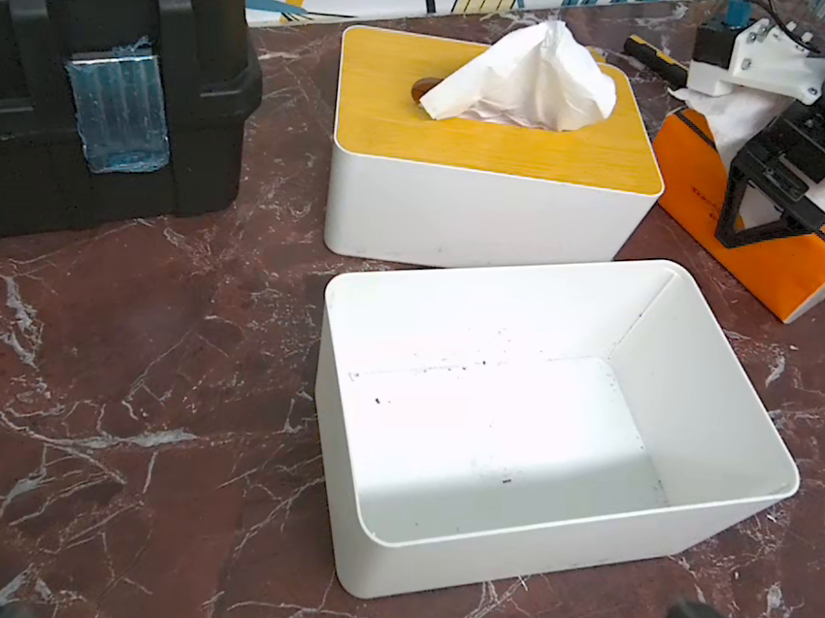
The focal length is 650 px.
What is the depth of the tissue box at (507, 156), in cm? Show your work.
Actual size ≈ 20.9 cm
Opposite edges: (334, 139), (658, 171)
Size in pixels = √((658 − 334)² + (171 − 139)²) = 326 px
Depth = focal length × actual size / size in pixels = 650 × 20.9 / 326 = 41.7 cm
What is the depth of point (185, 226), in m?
0.462
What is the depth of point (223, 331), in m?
0.417
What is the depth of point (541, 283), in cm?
37.5
